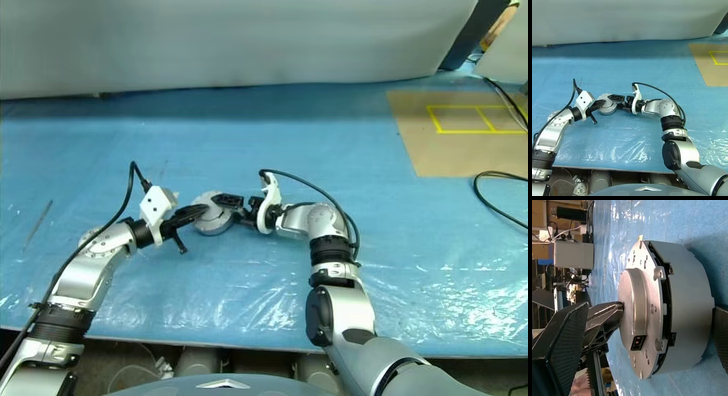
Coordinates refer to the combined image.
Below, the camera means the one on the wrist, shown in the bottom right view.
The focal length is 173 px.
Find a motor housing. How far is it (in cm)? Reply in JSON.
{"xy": [687, 309], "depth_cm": 9.0}
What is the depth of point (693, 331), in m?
0.094
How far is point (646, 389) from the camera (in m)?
0.209
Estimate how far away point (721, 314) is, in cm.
8.1
